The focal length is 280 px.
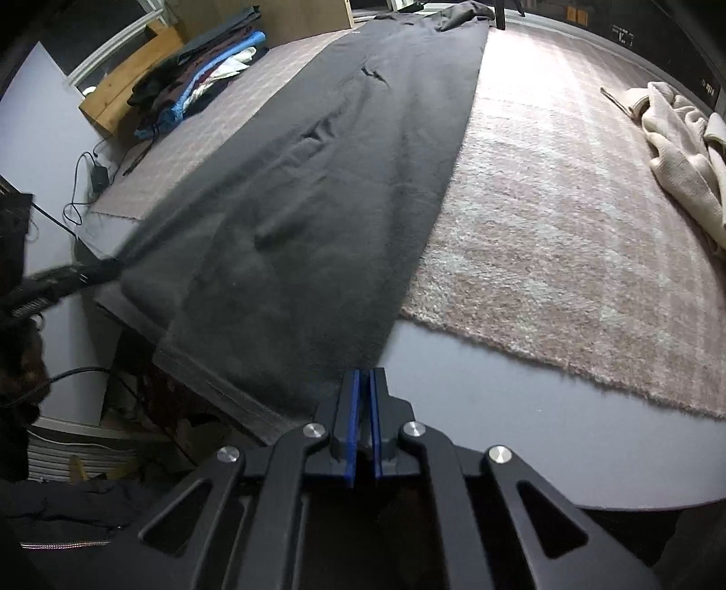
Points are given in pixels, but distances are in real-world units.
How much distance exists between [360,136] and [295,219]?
88 mm

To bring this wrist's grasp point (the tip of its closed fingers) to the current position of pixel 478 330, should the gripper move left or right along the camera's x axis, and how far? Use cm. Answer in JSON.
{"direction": "right", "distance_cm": 5.3}

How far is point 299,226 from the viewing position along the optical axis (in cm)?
16.3

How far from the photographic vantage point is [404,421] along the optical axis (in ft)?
0.27

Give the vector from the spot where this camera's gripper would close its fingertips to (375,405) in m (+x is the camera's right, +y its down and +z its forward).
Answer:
(0.002, -0.001, -0.038)

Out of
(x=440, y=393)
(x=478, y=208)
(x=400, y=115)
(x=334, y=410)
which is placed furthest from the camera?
(x=400, y=115)

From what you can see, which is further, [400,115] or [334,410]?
[400,115]

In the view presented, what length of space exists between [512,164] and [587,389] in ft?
0.49

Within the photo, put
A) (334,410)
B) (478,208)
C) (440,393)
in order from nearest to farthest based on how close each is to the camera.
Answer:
(334,410), (440,393), (478,208)

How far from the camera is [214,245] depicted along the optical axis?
0.18 meters

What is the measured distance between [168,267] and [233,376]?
121 millimetres

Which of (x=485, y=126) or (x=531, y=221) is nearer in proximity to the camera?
(x=531, y=221)

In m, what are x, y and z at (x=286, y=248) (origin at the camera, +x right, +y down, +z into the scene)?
(-0.046, -0.032, 0.159)

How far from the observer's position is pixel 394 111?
199mm

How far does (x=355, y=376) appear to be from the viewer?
107mm

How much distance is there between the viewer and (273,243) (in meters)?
0.16

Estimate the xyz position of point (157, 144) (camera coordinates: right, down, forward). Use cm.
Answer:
(-43.0, -32.7, 38.7)

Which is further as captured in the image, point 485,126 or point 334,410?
point 485,126

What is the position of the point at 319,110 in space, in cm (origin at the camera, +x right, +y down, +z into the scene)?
(-4.4, -18.5, 22.1)

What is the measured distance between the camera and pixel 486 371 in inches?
4.71

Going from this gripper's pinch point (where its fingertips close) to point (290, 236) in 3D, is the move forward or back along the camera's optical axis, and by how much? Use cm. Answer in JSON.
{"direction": "forward", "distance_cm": 3.3}

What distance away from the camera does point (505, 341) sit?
0.12m

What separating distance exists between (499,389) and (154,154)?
0.61 m

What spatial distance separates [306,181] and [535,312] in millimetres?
164

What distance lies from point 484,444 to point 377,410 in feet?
0.20

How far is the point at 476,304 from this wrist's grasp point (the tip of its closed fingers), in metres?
0.06

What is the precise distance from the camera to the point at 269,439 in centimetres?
11.5
